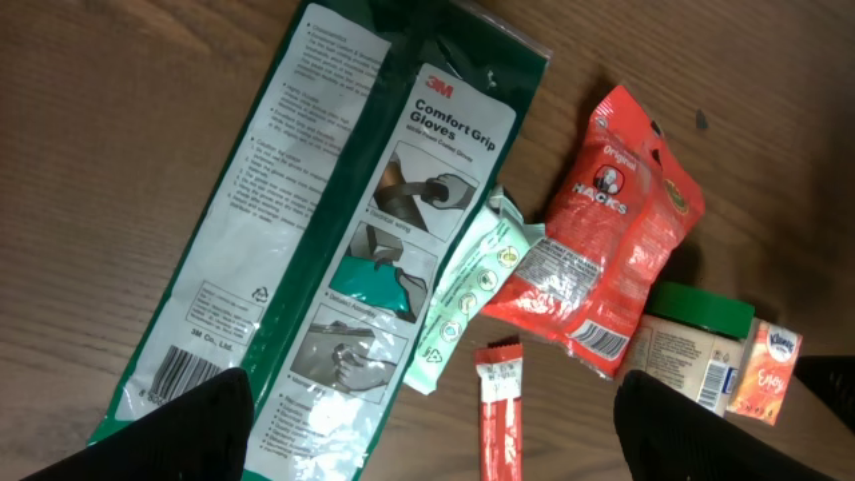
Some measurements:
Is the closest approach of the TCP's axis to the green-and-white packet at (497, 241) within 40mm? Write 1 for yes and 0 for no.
0
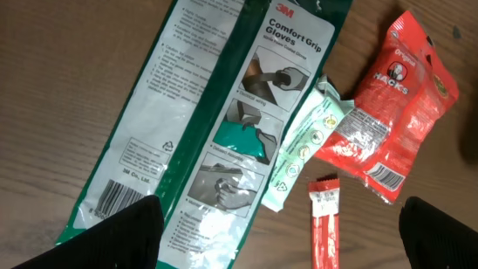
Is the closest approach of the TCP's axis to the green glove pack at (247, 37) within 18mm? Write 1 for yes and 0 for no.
0
